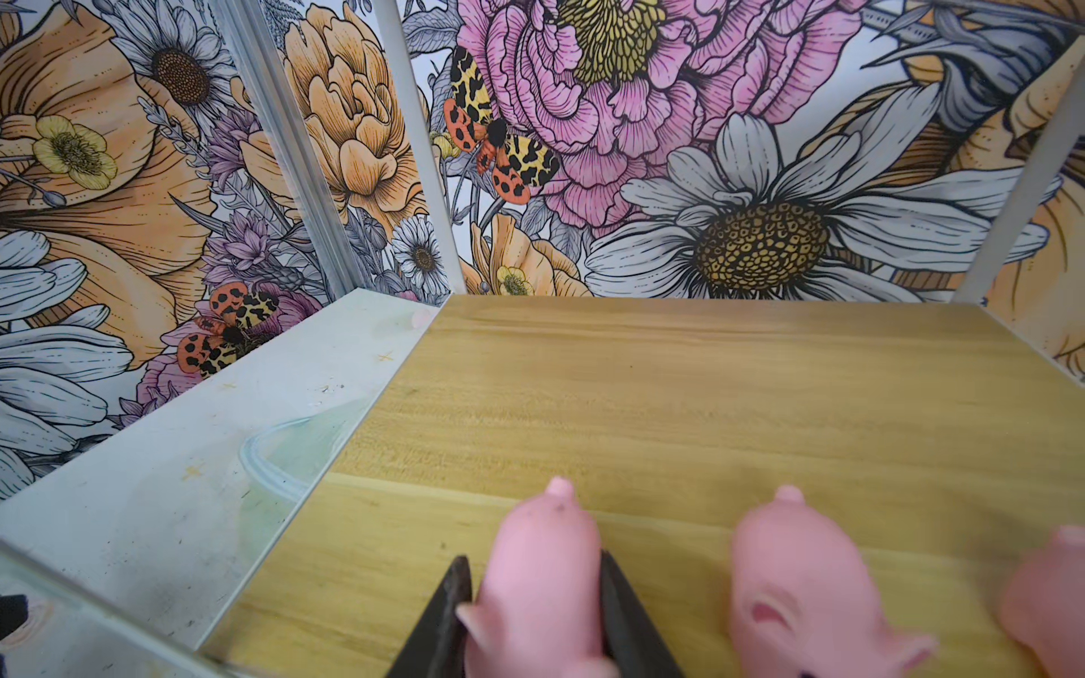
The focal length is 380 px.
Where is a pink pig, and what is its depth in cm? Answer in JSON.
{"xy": [533, 622], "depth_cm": 7.6}
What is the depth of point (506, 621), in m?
0.08
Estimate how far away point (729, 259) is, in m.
0.37
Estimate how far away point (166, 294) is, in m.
0.49
